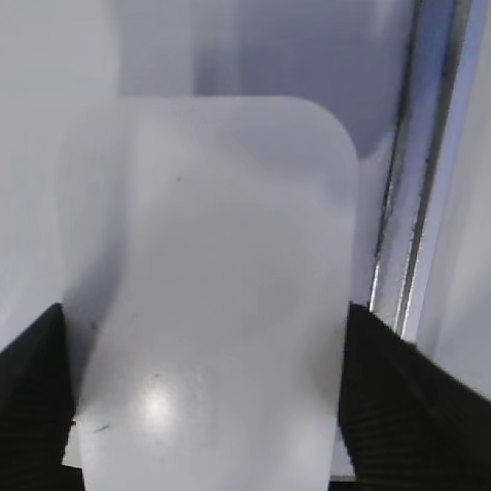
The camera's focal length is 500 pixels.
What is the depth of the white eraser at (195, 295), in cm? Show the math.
Real size ~ 5.9 cm
Edges: (64, 295), (349, 295)
Size in the image = 349 - 64 = 285 px
Distance = focal length * real size / size in the image = 500 * 5.9 / 285 = 10.4 cm
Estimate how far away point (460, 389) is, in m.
0.081
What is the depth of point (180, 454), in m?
0.116
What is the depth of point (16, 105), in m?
0.159
